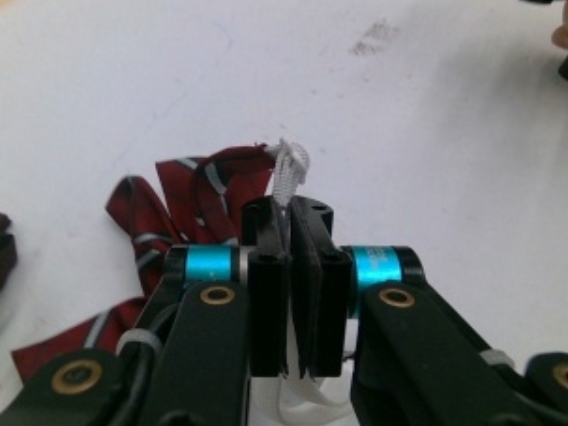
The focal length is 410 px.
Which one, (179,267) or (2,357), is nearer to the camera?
(179,267)

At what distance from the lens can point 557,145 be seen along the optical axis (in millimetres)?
286

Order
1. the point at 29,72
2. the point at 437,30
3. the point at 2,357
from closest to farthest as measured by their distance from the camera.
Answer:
the point at 2,357 → the point at 29,72 → the point at 437,30

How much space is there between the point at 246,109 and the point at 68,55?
153 millimetres

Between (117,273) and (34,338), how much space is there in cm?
5.0

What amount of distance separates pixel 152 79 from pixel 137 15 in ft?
0.281

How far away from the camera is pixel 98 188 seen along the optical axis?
239 mm

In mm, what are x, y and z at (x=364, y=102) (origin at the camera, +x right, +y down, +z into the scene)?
(56, -79, 296)

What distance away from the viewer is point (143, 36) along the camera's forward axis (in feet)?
1.055

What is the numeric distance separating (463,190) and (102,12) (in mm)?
320

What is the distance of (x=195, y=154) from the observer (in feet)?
0.847

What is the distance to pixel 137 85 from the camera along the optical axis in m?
0.290

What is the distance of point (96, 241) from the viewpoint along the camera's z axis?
220 millimetres

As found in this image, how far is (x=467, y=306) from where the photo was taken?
0.218 meters

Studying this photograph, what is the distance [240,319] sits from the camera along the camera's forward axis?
62mm

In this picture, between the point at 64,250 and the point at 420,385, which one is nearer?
the point at 420,385

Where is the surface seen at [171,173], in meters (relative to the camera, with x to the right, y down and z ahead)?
(-0.064, -0.022, 0.226)

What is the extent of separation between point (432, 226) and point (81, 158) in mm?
219

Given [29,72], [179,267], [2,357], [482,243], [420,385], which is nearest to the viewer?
[420,385]

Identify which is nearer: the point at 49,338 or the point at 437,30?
the point at 49,338

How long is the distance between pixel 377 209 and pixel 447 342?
0.626 feet

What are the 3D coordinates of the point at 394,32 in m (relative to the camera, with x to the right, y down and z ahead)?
(0.090, -0.149, 0.345)

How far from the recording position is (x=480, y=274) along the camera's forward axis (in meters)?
0.229
